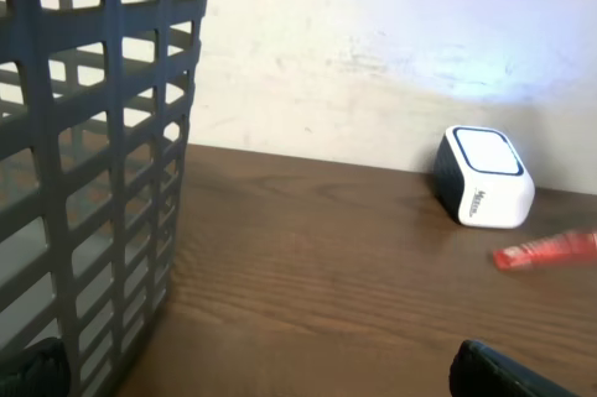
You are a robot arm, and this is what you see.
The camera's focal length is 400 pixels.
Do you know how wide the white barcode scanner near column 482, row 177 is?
4.5 in.
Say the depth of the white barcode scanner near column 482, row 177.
17.9 in.
